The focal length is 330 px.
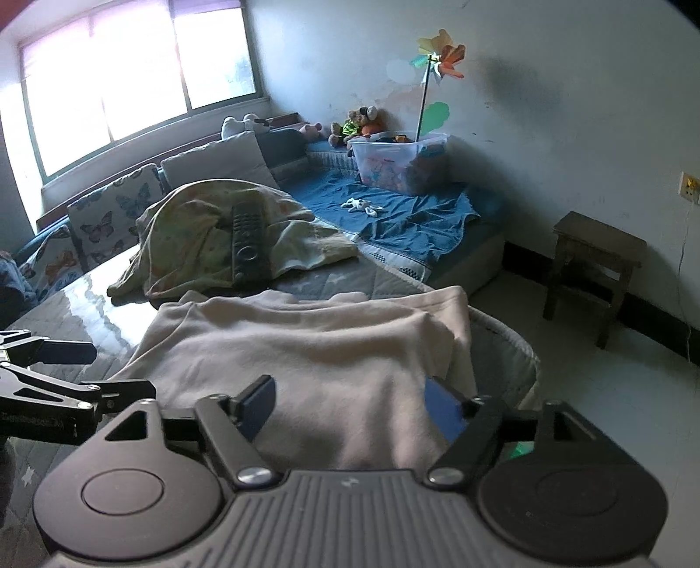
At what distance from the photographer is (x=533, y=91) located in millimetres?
916

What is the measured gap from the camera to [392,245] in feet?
3.47

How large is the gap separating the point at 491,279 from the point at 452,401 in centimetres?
143.9

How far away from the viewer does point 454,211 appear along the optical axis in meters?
1.19

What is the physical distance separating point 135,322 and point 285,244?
213mm

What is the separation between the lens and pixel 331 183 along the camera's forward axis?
5.654ft

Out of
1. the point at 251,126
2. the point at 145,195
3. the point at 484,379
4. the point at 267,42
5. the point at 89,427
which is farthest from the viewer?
the point at 267,42

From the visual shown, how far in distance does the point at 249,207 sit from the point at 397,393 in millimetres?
354

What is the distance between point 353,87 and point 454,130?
783 mm

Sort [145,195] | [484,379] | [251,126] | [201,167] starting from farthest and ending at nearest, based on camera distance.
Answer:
[251,126]
[201,167]
[145,195]
[484,379]

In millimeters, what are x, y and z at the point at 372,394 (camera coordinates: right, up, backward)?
(13, -53, -179)

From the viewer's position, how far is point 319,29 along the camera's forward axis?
62.45 inches

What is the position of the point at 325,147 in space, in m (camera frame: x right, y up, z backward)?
(-0.156, 0.977, -1.883)

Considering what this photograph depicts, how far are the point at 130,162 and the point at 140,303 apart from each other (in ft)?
7.95

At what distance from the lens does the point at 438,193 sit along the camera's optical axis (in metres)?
1.36

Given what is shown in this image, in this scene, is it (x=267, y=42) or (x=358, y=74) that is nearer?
(x=358, y=74)

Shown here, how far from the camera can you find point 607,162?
826mm

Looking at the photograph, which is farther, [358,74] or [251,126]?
[251,126]

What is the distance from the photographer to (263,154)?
75.73 inches

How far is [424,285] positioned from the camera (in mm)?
307

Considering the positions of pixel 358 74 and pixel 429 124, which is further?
pixel 358 74

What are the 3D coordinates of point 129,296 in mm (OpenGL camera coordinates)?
(-321, 8, -394)

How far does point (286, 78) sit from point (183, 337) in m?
2.67
